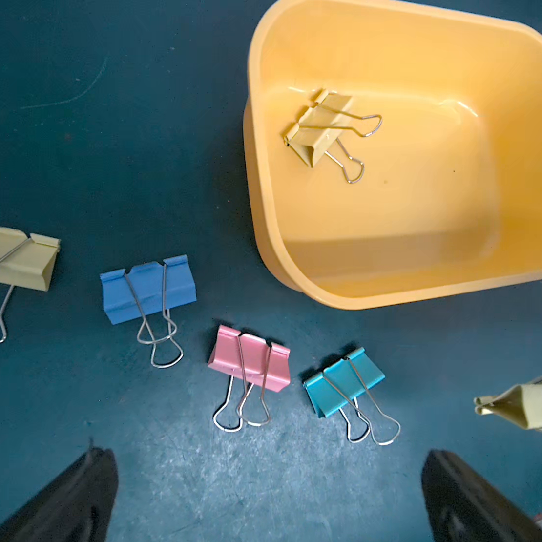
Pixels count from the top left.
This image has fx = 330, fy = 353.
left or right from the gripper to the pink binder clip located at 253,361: Left.
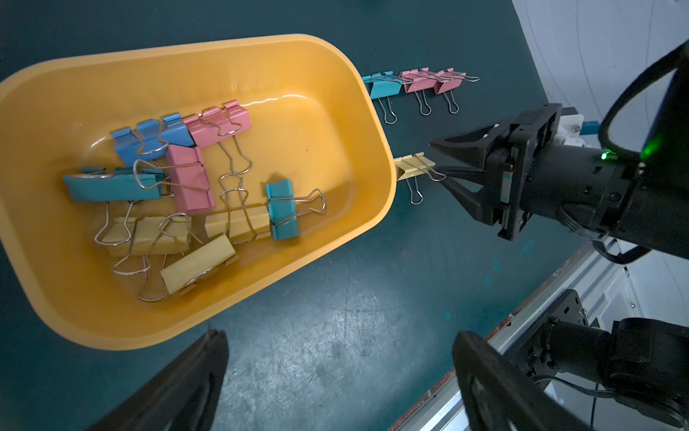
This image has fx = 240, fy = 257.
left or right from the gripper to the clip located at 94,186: Left.
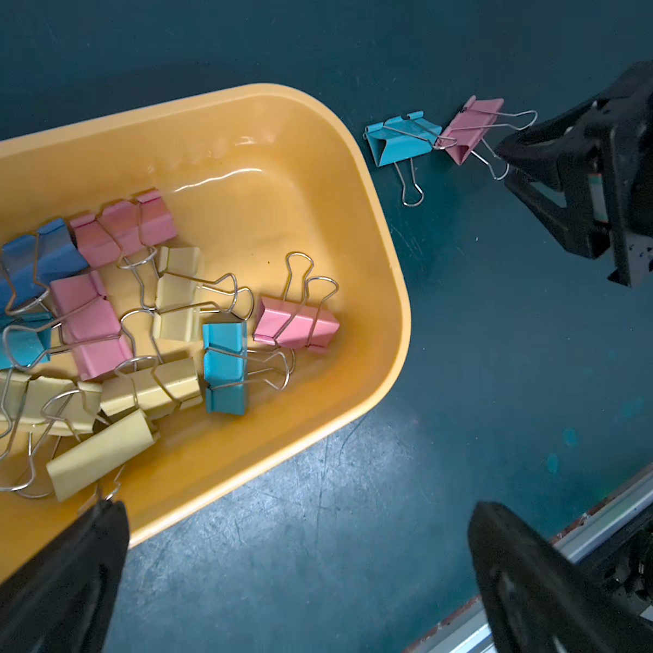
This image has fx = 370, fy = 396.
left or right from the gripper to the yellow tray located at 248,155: Left.
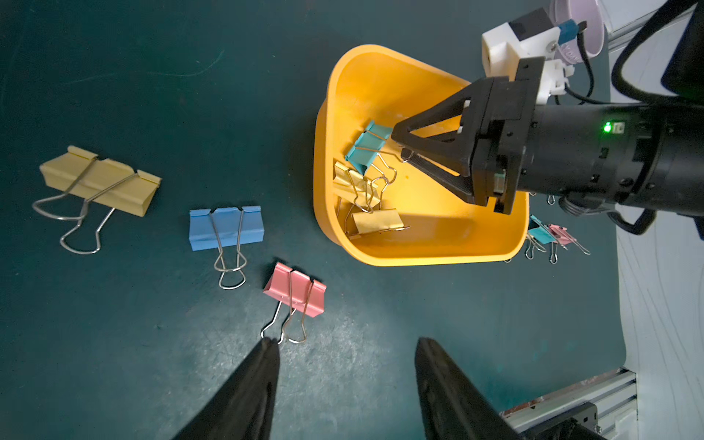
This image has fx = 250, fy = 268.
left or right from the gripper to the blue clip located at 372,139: Right.
